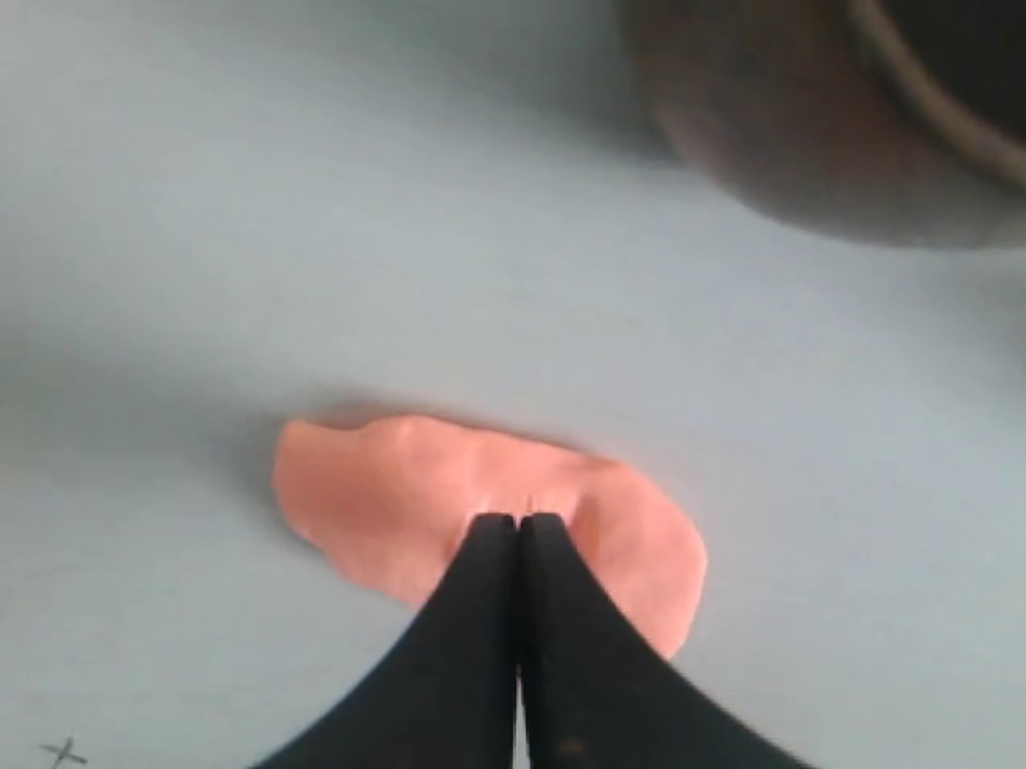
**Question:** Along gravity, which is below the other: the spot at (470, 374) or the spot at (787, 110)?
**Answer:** spot at (470, 374)

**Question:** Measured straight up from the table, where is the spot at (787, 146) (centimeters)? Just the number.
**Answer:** 6.2

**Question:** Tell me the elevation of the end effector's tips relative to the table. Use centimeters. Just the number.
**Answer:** 3.6

